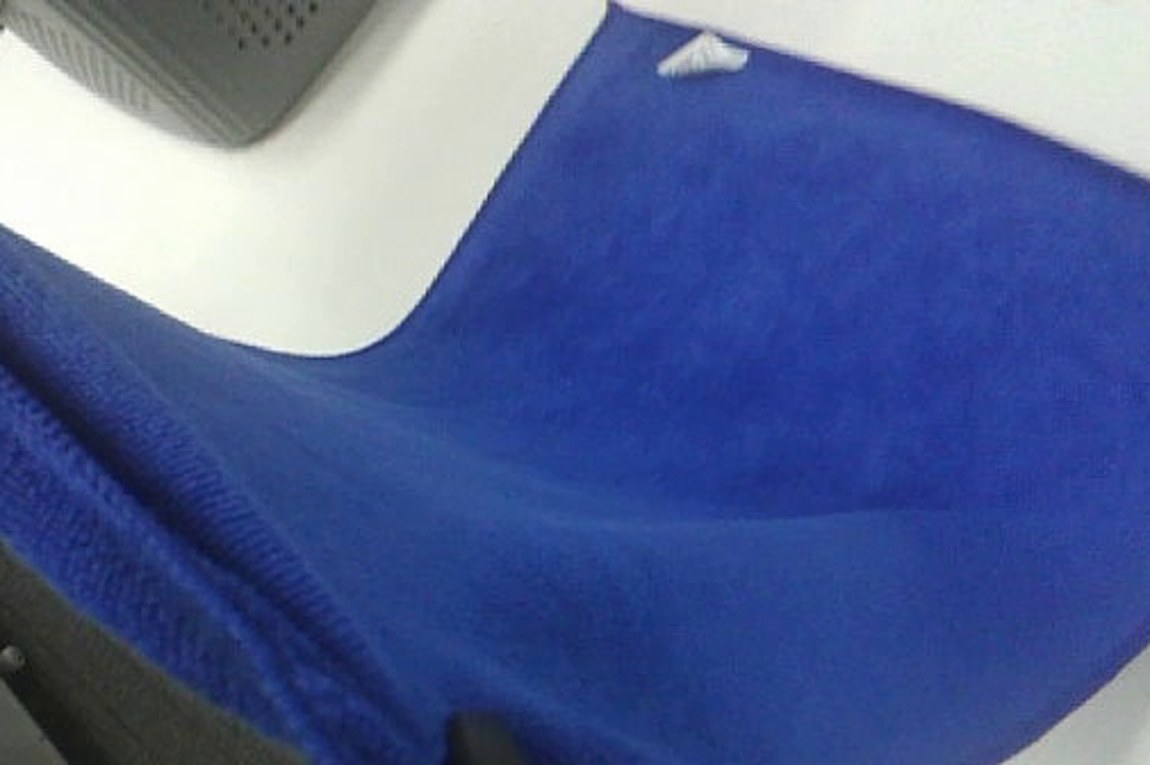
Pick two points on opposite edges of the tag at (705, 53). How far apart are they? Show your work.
True size: about 3.5 cm
Opposite edges: (665, 57), (744, 50)
Size in the image = sqrt((744 - 665)^2 + (57 - 50)^2) = 79 px
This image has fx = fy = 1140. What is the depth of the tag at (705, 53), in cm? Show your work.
Depth = focal length * true size / size in the image = 1140 * 3.5 / 79 = 50.5 cm
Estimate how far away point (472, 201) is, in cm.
56.2
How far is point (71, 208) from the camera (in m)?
0.69
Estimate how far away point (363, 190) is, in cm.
59.4
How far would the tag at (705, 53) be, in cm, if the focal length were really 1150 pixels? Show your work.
Depth = focal length * true size / size in the image = 1150 * 3.5 / 79 = 50.9 cm
